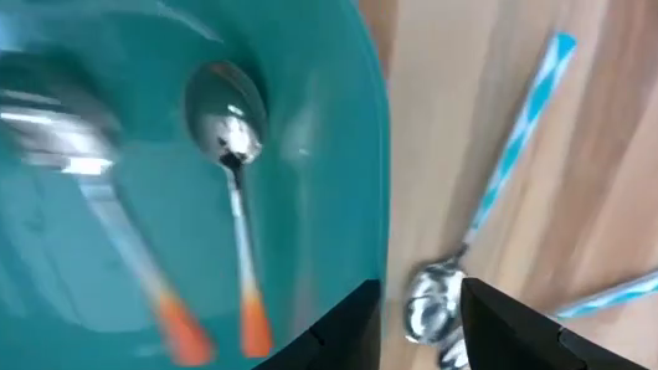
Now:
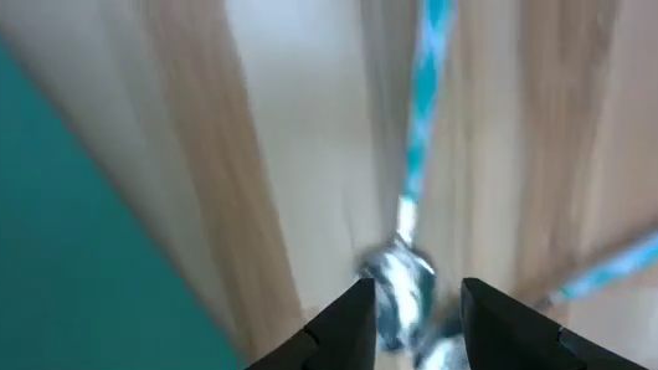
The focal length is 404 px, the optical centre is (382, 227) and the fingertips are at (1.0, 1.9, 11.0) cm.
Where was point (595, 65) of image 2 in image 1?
[612, 165]
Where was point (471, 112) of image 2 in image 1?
[528, 178]
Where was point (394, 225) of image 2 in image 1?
[452, 246]
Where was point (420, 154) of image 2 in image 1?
[491, 198]
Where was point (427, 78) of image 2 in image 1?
[513, 150]
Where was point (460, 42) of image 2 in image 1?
[536, 134]
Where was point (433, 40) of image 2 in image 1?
[526, 127]
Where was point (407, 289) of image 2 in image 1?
[443, 296]
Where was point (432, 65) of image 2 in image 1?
[520, 142]
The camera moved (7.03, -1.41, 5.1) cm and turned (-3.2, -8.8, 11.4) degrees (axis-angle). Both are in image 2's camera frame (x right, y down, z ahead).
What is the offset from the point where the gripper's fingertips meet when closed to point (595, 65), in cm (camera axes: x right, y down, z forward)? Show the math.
Match in image 1: (612, 165)
Lens distortion: small
Without the rotation = (612, 165) rotated by (3.2, 8.8, -11.4) degrees = (684, 77)
Parallax in x = 684 − 595 = 89 px
Pixels from centre = 684 − 382 = 302 px
Depth = (focal length × move right − pixels from centre × move ahead) / parallax = (404 × 7.03 − 302 × 5.1) / 89 = (2840.12 − 1540.2) / 89 = 1299.92 / 89 = 14.6 cm
Right of the camera ≈ 7.8 cm
Down from the camera ≈ -6.0 cm
Offset = (right, down, depth) − fingertips = (7.8, -6.0, 14.6) − (1.0, 1.9, 11.0) = (6.8, -7.9, 3.6) cm
If I closed now, would that point be between the fingertips? no
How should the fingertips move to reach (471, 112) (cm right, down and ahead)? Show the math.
Match in image 1: (528, 178)
Lens distortion: small
Without the rotation = (528, 178) rotated by (3.2, 8.8, -11.4) degrees = (588, 114)
Parallax in x = 588 − 471 = 117 px
Pixels from centre = 588 − 382 = 206 px
Depth = (focal length × move right − pixels from centre × move ahead) / parallax = (404 × 7.03 − 206 × 5.1) / 117 = (2840.12 − 1050.6) / 117 = 1789.52 / 117 = 15.3 cm
Right of the camera = (x − centre x) × depth / focal length = (471 − 382) × 15.3 / 404 = 3.4 cm
Down from the camera = (y − centre y) × depth / focal length = (112 − 227) × 15.3 / 404 = -4.4 cm
Offset = (right, down, depth) − fingertips = (3.4, -4.4, 15.3) − (1.0, 1.9, 11.0) = (2.4, -6.3, 4.3) cm
If I closed now, would that point be between the fingertips? no
